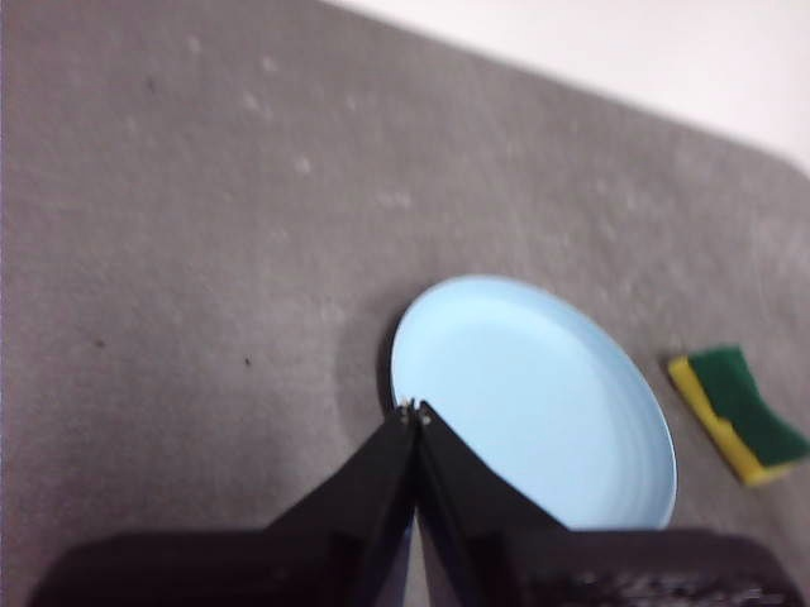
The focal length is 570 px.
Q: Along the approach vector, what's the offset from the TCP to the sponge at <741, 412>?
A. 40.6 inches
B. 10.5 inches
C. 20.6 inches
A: B
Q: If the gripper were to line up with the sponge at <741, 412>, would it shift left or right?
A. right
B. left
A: A
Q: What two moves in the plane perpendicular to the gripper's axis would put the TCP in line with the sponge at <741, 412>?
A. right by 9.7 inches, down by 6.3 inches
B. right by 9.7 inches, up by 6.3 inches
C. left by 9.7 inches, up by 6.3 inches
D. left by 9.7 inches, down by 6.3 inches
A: A
